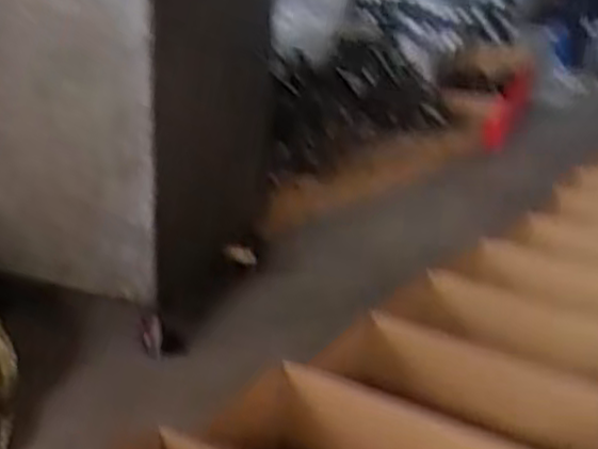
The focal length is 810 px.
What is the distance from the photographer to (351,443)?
3.147ft

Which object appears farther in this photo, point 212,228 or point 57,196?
point 212,228

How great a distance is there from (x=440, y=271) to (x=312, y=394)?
1.300ft

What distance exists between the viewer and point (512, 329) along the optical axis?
1.223m

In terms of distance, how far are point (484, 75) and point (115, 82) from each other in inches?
74.46

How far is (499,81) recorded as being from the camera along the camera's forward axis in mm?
2817

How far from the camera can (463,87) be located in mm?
2898

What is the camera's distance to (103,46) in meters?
1.182

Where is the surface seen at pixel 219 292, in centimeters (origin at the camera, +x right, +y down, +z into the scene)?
(-15.0, 12.7, 151.0)

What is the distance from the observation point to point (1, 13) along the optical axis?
1.228 m

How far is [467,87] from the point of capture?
2.832 meters

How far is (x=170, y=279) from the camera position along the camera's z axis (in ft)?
5.155

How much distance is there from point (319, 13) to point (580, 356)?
1.038 metres

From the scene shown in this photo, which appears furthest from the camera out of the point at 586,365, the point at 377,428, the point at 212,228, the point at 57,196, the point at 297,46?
the point at 297,46

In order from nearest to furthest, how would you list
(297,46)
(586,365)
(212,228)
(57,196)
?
(586,365), (57,196), (212,228), (297,46)

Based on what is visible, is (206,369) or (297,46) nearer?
(206,369)

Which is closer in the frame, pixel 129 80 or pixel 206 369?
pixel 129 80

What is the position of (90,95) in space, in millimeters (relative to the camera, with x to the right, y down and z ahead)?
(-323, -199, 1227)

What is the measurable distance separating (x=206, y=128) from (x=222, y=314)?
1.103ft

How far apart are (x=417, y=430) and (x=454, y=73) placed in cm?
204.7

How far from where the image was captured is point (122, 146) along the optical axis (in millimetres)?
1248

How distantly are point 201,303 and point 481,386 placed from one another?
656 mm

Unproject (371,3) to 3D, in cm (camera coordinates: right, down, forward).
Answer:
(23.3, -70.8, 258.2)
